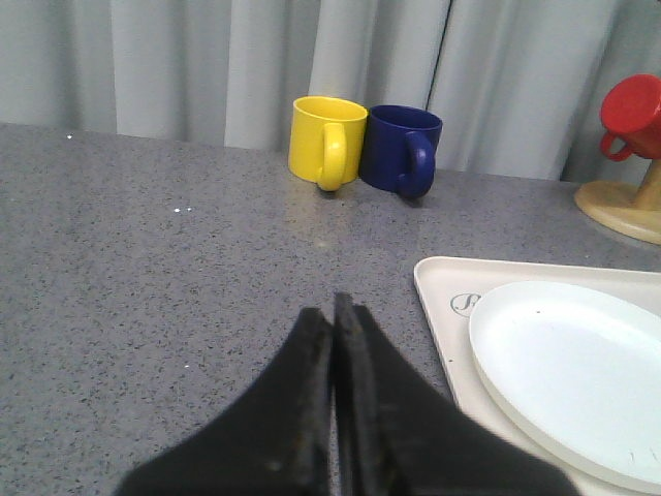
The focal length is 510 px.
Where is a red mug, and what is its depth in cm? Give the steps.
Position in the image: (630, 114)
Edge pixels: (630, 76), (630, 154)
Size in the image = 154 − 76 = 78 px
Real size ≈ 8.3 cm
Distance from the camera = focal length × real size ÷ size in the image = 510 × 8.3 ÷ 78 = 54.3 cm
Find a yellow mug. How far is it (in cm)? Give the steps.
Position in the image: (326, 123)
Edge pixels: (290, 137), (360, 149)
Size in the image = √((360 − 290)² + (149 − 137)²) = 71 px
Real size ≈ 8.4 cm
Distance from the camera = focal length × real size ÷ size in the image = 510 × 8.4 ÷ 71 = 60.3 cm
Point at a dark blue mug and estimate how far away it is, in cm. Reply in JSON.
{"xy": [403, 134], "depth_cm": 56.4}
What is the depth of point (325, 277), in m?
0.43
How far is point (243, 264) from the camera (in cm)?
43.4
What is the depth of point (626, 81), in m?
0.54
